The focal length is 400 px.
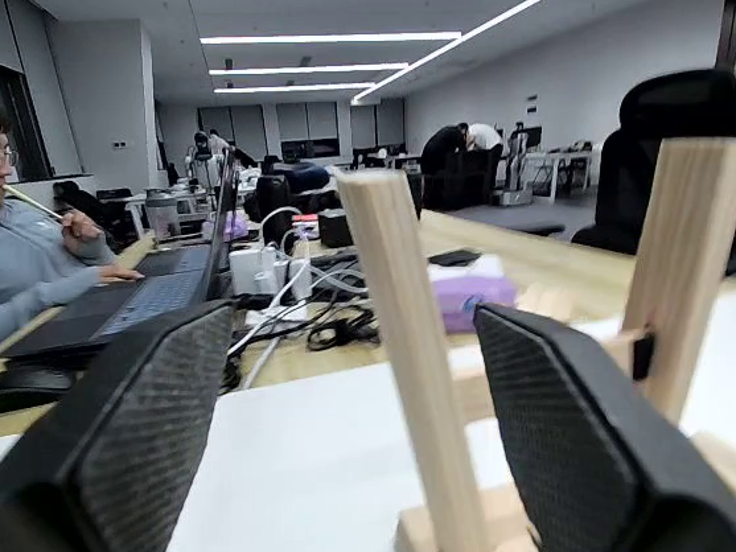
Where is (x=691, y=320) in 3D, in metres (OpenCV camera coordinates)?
(0.167, 0.023, 0.211)

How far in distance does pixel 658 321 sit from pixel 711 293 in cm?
2.6

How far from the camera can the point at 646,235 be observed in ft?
0.749

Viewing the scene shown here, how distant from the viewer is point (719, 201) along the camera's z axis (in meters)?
0.193

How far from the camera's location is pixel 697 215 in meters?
0.202

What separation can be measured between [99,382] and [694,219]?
0.251m

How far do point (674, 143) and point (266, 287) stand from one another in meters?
0.561

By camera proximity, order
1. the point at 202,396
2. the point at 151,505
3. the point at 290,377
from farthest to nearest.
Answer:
the point at 290,377 > the point at 202,396 > the point at 151,505

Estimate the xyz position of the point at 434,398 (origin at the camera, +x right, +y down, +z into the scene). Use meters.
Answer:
(0.029, 0.054, 0.172)

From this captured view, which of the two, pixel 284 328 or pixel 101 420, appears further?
pixel 284 328

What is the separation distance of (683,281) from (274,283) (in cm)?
54.9

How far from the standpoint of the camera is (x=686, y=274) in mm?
209

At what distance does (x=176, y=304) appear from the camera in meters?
0.709

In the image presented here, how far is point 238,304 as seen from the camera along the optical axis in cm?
67.2

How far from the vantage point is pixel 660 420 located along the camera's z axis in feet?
0.181

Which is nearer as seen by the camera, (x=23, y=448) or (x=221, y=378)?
(x=23, y=448)

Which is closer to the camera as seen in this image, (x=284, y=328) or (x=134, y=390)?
(x=134, y=390)

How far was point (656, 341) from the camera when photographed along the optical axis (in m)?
0.223

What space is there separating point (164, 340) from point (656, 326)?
0.816ft

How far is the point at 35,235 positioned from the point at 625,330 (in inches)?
47.79

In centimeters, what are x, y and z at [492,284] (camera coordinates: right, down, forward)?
(18.6, 1.3, 60.3)

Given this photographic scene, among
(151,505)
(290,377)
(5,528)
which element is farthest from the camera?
(290,377)

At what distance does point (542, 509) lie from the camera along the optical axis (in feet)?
0.227
